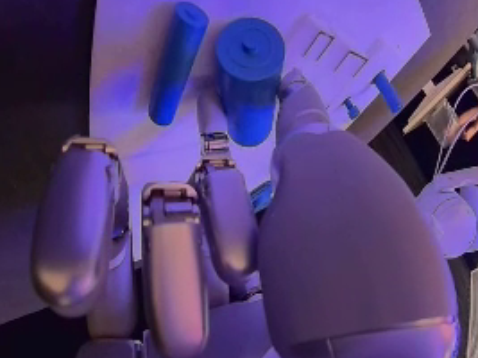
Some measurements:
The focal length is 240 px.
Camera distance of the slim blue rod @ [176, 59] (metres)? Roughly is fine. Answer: 0.09 metres
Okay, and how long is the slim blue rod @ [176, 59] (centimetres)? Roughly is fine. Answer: 5 centimetres
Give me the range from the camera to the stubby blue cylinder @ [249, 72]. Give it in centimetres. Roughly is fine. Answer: 10 centimetres
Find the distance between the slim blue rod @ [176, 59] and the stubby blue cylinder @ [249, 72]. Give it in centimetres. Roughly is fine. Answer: 3 centimetres
